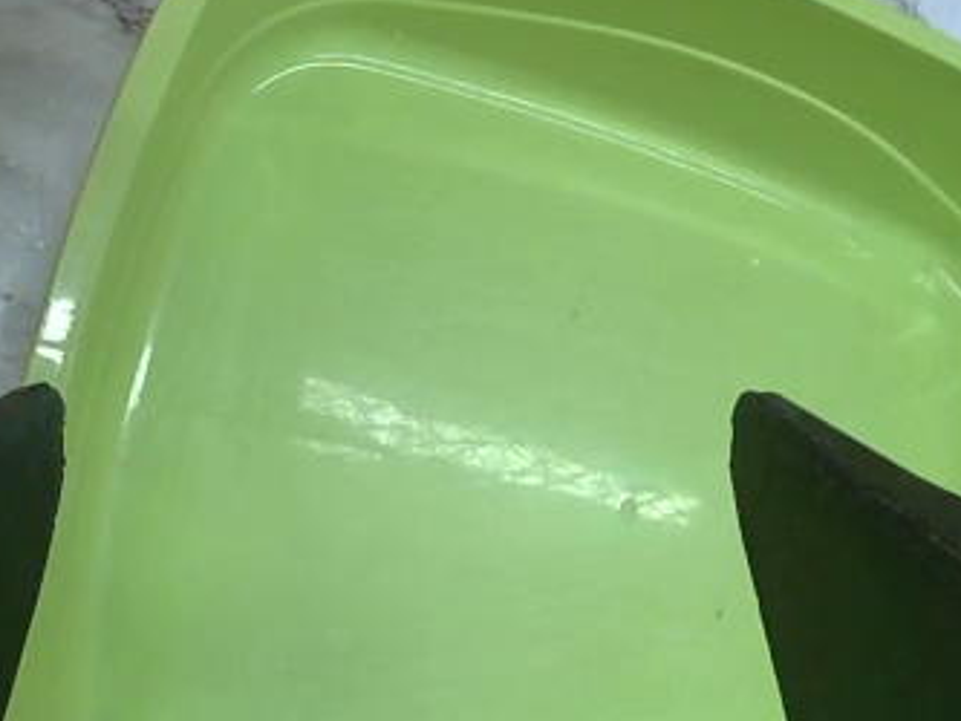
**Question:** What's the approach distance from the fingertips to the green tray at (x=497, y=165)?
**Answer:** I'd say 16.2 centimeters.

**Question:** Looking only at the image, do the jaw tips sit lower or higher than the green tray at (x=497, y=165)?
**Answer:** The jaw tips are lower in the image.

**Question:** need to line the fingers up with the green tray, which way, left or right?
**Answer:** It's right for the green tray.

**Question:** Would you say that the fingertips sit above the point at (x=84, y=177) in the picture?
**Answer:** No.

